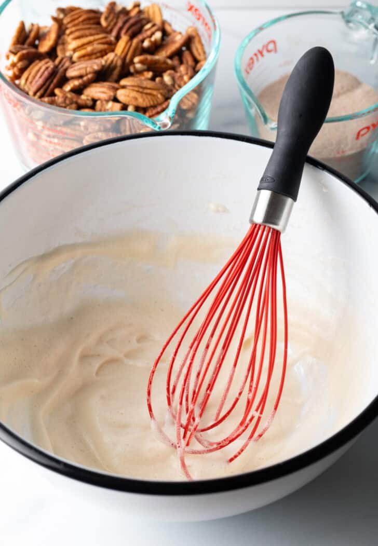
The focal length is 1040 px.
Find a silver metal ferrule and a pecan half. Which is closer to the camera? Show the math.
Silver metal ferrule: at (271, 209), depth ≈ 58.2 cm
Pecan half: at (140, 92), depth ≈ 72.9 cm
Depths: 58.2 < 72.9
Answer: silver metal ferrule
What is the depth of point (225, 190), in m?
0.667
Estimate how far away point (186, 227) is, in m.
0.690
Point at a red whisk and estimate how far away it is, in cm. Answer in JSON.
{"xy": [245, 300], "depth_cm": 60.6}
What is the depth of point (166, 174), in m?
0.661
